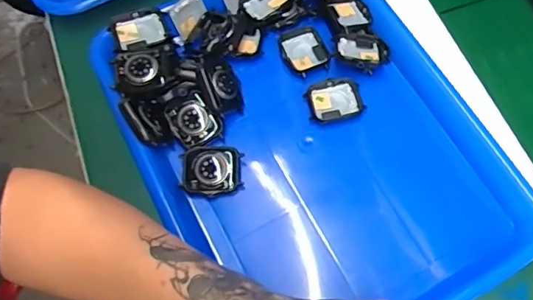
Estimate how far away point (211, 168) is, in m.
0.376
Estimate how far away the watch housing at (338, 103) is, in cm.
42.5
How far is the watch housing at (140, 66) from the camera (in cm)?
39.9
